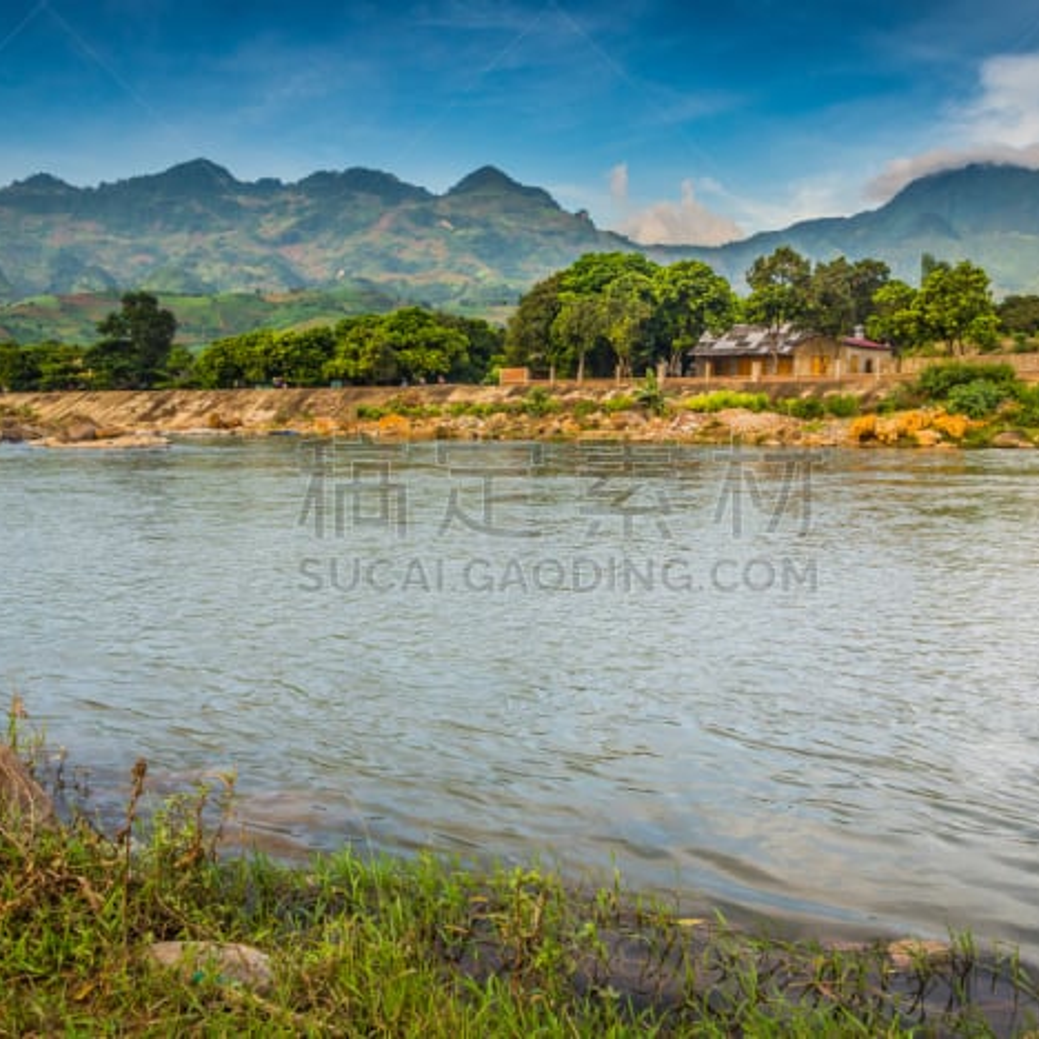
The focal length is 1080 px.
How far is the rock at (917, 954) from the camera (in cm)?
581.6
